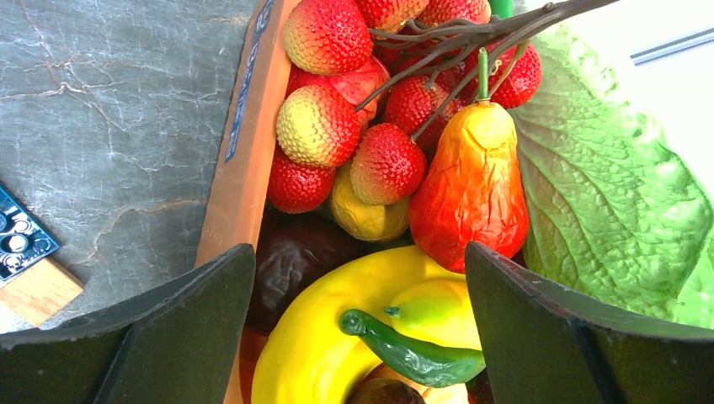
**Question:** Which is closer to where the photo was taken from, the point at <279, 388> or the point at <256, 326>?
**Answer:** point at <279, 388>

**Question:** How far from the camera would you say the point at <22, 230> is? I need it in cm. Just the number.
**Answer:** 22.3

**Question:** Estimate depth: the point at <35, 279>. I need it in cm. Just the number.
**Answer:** 21.6

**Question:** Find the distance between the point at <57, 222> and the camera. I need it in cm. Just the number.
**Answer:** 24.6

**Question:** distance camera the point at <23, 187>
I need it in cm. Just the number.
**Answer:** 23.7

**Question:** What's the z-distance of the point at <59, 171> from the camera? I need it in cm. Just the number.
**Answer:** 24.9

